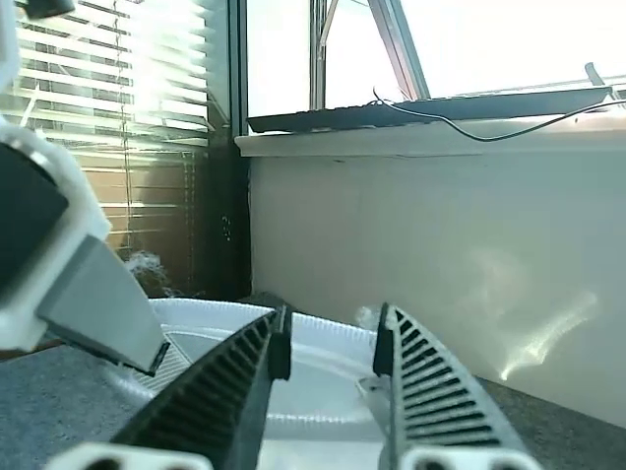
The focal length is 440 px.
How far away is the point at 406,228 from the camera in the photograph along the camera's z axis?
0.53 meters

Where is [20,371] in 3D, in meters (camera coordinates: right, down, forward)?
(-0.327, 0.153, 0.505)

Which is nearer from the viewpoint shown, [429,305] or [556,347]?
[556,347]

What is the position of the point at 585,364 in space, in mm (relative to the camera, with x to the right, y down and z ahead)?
(250, 118, 402)

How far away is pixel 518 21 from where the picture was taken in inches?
31.15

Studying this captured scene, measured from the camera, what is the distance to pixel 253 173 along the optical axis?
2.429 feet

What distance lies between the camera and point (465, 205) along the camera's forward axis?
46.9 centimetres

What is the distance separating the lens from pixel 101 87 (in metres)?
0.63

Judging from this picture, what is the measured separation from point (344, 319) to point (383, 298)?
0.262 ft

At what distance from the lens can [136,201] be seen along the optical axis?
0.67m

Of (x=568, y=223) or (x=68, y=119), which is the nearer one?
(x=568, y=223)

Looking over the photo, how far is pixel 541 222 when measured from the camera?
0.41m

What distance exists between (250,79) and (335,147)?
257 mm

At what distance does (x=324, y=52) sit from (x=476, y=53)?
31.0 cm

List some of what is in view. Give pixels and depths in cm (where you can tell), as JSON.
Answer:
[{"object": "window sill", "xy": [422, 132]}, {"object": "wall", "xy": [442, 246], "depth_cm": 49.5}]

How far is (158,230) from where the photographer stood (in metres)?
0.70

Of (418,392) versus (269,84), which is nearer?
(418,392)

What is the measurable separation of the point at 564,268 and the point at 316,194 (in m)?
0.34
